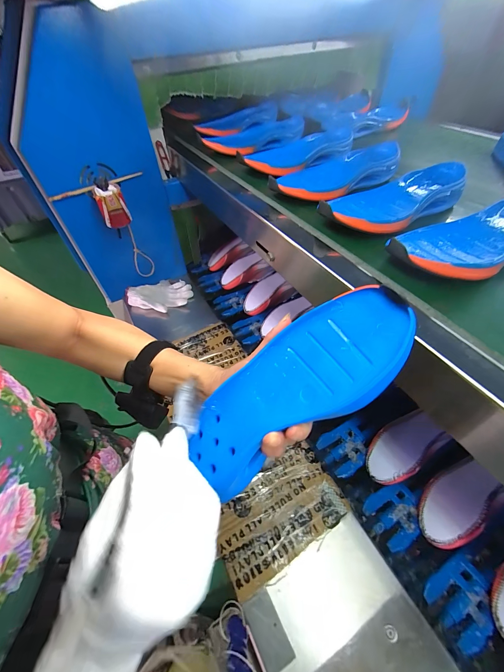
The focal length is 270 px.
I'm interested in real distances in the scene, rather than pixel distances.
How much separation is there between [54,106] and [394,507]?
1162mm

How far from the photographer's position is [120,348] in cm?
34.9

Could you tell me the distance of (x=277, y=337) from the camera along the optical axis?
0.29 m

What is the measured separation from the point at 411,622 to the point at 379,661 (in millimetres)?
70

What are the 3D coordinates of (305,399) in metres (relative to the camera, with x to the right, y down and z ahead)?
(0.049, 0.058, 0.251)

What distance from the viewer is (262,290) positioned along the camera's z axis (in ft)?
2.94

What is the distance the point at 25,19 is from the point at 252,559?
1095 millimetres

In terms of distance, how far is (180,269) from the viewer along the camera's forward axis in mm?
1036

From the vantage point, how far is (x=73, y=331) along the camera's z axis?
1.120ft

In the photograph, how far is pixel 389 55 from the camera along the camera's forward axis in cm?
81.6

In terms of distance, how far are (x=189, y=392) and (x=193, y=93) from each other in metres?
0.82

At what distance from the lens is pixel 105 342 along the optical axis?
349 millimetres

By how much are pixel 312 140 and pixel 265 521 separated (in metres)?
0.79

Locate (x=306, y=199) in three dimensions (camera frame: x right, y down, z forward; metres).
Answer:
(0.094, -0.236, 0.473)

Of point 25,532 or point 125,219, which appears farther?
point 125,219

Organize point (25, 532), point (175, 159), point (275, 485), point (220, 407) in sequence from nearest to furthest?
point (25, 532) < point (220, 407) < point (275, 485) < point (175, 159)

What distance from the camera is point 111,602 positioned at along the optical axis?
0.14 meters

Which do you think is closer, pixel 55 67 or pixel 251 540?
pixel 251 540

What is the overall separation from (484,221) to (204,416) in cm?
44.4

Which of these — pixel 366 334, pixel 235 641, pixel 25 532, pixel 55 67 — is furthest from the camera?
pixel 55 67

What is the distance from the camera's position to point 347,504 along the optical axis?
1.685 ft

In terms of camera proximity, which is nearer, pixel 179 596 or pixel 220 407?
pixel 179 596

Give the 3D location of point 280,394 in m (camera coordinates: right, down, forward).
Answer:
(0.028, 0.056, 0.266)
